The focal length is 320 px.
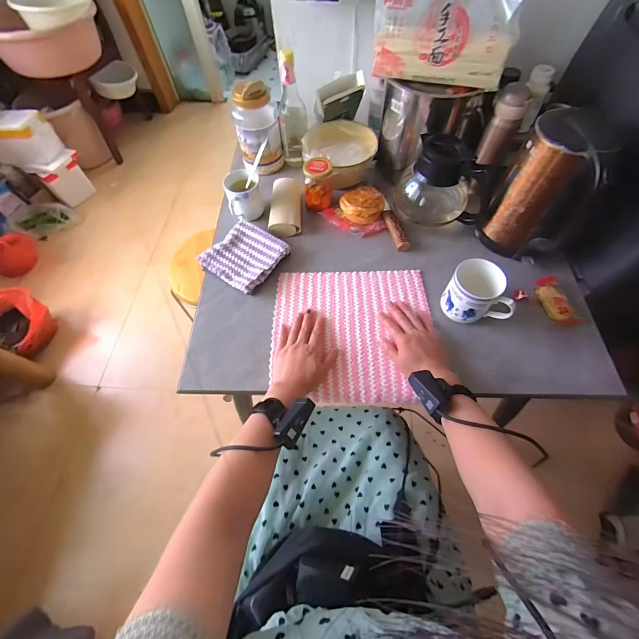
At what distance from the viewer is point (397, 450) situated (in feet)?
2.006

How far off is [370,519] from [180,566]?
1.126 feet

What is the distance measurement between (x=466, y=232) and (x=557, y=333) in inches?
10.87

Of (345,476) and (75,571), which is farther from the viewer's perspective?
(75,571)

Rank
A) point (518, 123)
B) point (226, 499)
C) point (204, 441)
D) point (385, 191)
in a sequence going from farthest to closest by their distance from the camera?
1. point (204, 441)
2. point (385, 191)
3. point (518, 123)
4. point (226, 499)

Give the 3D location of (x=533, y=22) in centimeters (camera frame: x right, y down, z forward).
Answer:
(46.2, -64.3, 68.7)

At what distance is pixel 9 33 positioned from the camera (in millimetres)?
1312

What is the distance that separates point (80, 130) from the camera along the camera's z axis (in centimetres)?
158.0

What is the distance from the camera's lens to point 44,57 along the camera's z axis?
1414 millimetres

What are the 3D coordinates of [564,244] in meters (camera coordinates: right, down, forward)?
(0.489, -0.150, 0.634)

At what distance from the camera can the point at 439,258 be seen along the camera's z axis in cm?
66.9

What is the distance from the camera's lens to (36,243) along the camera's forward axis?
147.2cm

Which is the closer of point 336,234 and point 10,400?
point 336,234

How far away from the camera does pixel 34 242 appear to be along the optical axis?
146.8 centimetres

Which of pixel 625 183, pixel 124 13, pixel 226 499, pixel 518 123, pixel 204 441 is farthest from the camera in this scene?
pixel 124 13

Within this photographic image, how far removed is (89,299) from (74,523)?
85.3 centimetres

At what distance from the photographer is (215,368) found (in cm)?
58.0

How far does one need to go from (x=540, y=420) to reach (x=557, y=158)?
45.63 inches

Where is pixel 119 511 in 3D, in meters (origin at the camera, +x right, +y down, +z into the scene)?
(-0.618, 0.591, 0.978)

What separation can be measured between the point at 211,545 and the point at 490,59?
81.2cm

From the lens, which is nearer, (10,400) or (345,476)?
(345,476)

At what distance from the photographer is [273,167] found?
823mm

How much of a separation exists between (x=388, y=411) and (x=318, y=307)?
0.903ft
